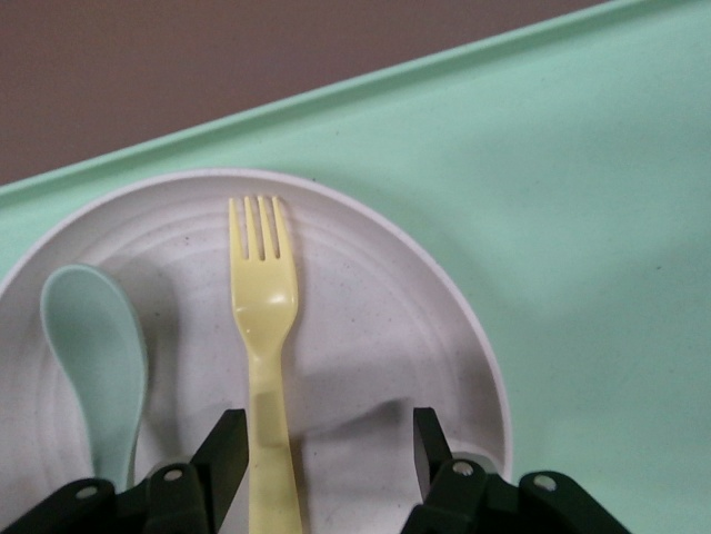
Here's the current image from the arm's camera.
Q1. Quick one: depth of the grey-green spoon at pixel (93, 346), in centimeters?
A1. 16.9 centimeters

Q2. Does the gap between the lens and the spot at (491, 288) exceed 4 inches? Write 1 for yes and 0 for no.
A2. 1

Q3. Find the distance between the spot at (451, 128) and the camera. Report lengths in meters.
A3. 0.167 meters

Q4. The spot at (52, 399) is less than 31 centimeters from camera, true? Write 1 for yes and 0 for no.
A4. 1

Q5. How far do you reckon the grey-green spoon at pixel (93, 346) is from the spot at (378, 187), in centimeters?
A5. 12.9 centimeters

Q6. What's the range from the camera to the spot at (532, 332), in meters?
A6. 0.170 meters

